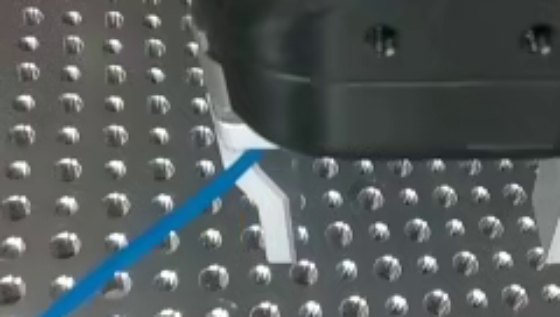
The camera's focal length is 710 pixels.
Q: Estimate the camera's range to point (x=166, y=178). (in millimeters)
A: 242 millimeters
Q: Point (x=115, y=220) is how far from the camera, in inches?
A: 9.0 inches
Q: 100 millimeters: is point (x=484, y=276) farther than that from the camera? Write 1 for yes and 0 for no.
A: 1
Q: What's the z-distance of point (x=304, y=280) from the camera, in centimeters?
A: 22.8 centimeters
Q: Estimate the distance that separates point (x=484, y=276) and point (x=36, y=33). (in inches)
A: 7.1 inches
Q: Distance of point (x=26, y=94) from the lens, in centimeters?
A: 25.5 centimeters
